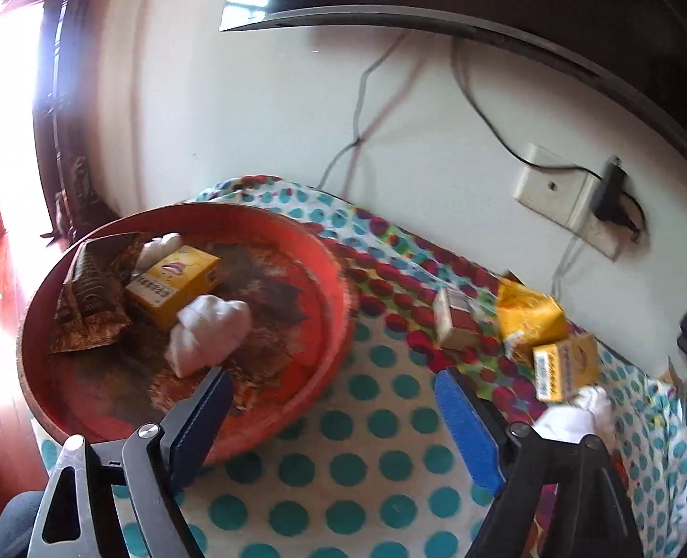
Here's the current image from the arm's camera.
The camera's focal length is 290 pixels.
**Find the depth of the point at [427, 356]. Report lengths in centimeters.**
25.4 cm.

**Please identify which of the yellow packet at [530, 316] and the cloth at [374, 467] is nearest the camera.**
The cloth.

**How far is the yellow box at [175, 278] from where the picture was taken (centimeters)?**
23.1 cm.

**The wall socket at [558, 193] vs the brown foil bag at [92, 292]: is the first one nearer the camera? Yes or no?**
No.

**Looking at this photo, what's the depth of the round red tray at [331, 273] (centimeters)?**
28.3 cm.

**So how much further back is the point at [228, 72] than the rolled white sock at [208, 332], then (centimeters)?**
30.8 cm.

